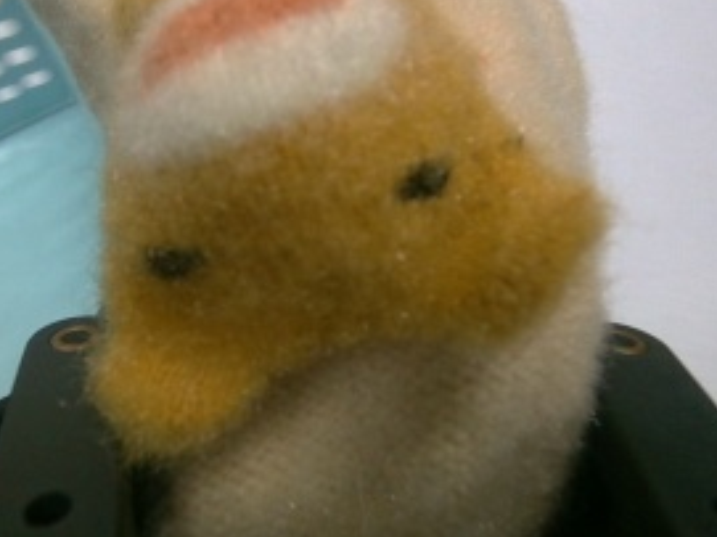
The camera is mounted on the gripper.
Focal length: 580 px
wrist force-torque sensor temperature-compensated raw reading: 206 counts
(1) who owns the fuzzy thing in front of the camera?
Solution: I can't tell who owns it from a photo.
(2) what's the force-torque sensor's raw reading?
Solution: It reads 206 counts.
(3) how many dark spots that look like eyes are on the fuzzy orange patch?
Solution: There are two.
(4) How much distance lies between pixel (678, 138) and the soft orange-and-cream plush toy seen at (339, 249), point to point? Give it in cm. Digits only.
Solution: 28.6
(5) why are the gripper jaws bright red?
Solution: They aren't, they're black.
